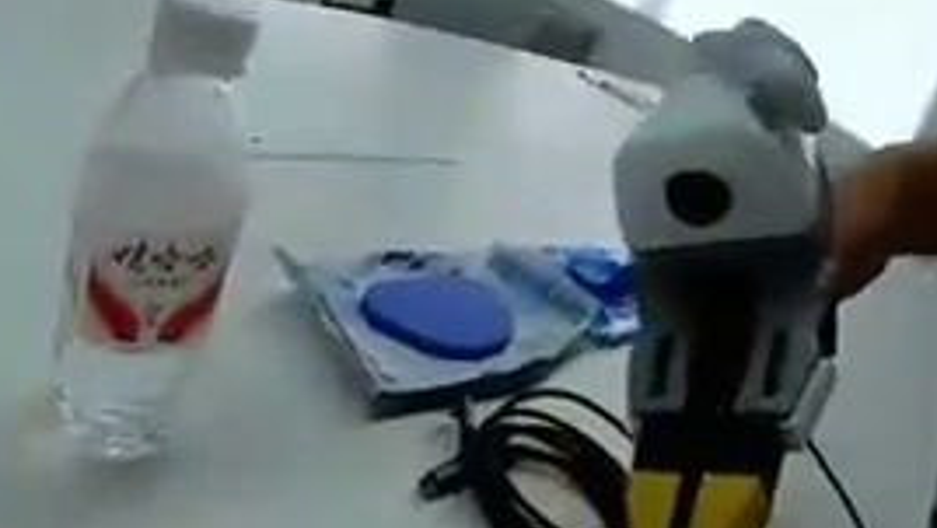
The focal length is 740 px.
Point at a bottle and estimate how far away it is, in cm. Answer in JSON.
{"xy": [162, 197], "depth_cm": 21.9}
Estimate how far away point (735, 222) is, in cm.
23.2
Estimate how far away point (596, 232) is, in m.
0.716
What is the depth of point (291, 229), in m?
0.497
